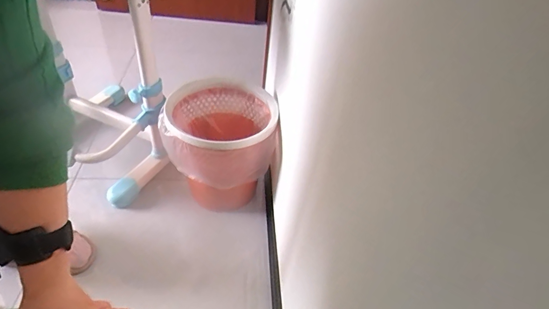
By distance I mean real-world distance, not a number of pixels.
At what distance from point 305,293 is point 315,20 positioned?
459 mm

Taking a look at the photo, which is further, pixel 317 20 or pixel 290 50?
pixel 290 50

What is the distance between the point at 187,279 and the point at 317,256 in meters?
0.52

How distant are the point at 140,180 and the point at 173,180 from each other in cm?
9.2

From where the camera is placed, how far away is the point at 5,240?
0.34m

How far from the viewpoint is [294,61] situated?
72.3 centimetres

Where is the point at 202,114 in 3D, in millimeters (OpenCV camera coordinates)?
(-193, -107, 938)

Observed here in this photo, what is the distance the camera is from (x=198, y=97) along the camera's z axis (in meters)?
0.93

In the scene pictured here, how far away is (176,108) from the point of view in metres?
0.85

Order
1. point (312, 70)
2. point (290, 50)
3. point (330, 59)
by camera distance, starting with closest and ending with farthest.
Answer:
point (330, 59) → point (312, 70) → point (290, 50)

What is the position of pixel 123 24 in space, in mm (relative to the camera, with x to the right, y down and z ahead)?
(-812, -701, 1896)

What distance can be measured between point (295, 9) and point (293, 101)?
0.633ft

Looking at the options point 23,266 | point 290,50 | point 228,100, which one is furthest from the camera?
point 228,100

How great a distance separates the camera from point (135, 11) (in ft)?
2.49

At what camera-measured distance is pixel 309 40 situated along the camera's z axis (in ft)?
2.06

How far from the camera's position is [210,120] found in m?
0.94

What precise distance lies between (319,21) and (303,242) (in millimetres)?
369

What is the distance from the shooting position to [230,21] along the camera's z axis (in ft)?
5.77

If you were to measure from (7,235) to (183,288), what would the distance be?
646mm

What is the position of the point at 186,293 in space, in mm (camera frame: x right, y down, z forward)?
(-231, 364, 920)

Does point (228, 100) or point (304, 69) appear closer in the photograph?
point (304, 69)

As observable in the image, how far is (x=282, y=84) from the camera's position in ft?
2.69

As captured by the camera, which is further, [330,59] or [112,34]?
[112,34]
